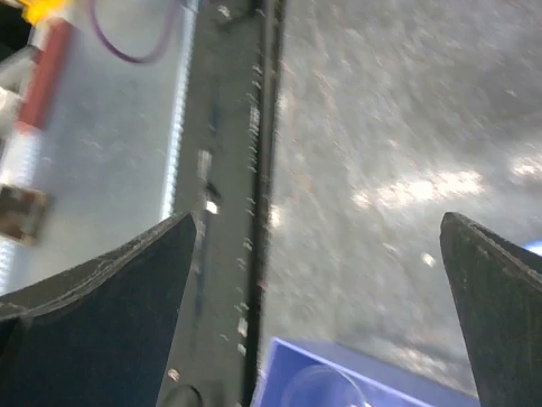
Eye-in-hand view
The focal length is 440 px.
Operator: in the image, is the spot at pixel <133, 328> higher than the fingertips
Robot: no
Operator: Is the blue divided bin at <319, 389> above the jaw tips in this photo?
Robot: no
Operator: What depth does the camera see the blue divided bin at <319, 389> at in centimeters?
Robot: 31.9
